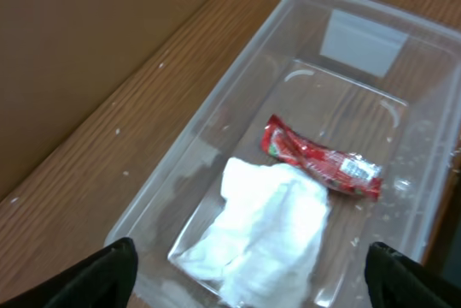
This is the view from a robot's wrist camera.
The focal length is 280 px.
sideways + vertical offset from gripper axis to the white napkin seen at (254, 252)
Right: 0.1 inches; down: 4.8 inches

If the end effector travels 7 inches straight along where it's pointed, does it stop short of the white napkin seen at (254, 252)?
No

